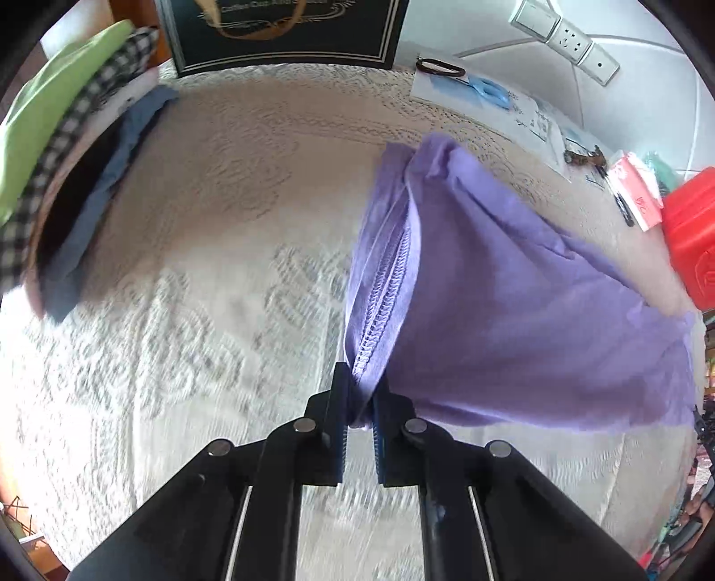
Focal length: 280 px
camera range to the spot at pixel (481, 191) (mm): 174
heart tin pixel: not in frame
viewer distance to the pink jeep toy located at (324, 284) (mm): not in view
purple cloth (x, y): (513, 313)
